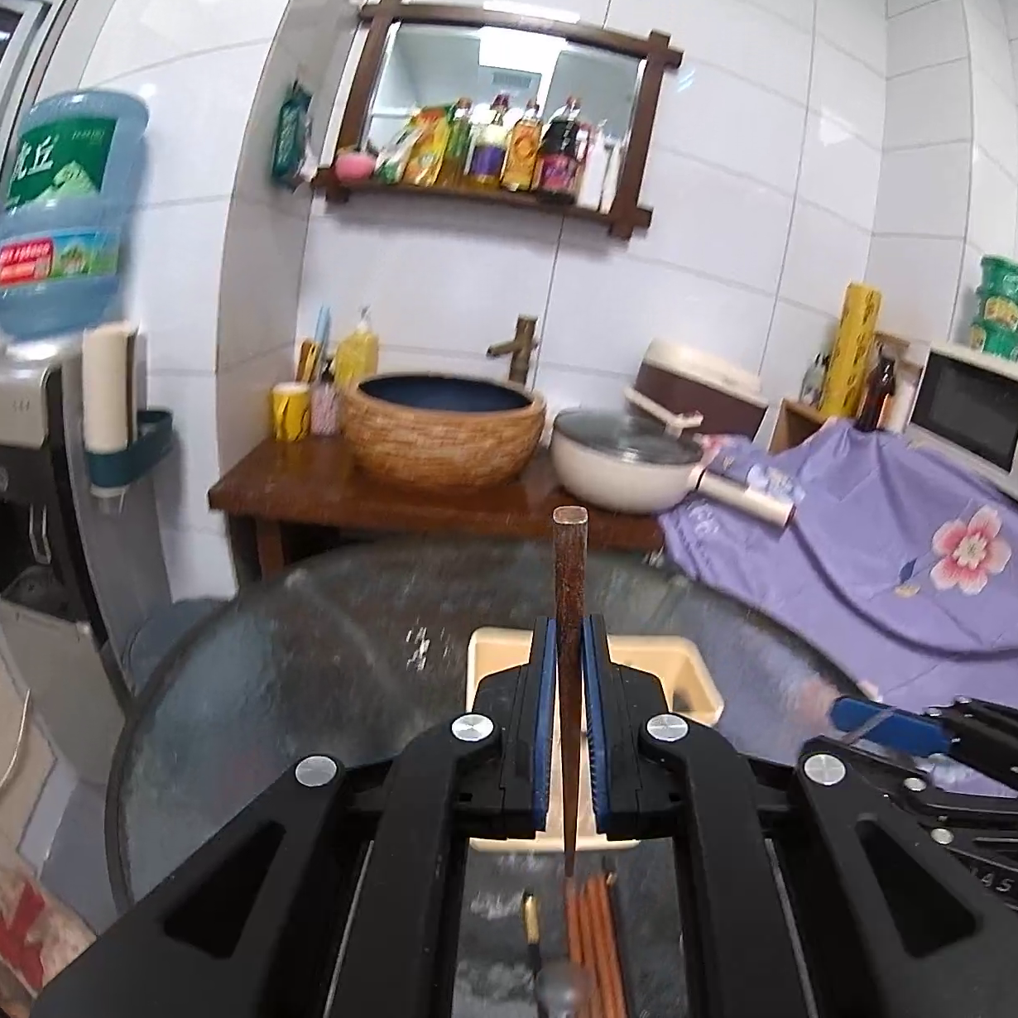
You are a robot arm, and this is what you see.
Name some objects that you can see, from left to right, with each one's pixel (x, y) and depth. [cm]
1. yellow cup: [290, 402]; 93.3 cm
2. yellow soap bottle: [356, 357]; 102.4 cm
3. round woven sink basin: [424, 430]; 76.5 cm
4. white frying pan: [608, 460]; 83.5 cm
5. beige plastic basket: [690, 692]; 30.1 cm

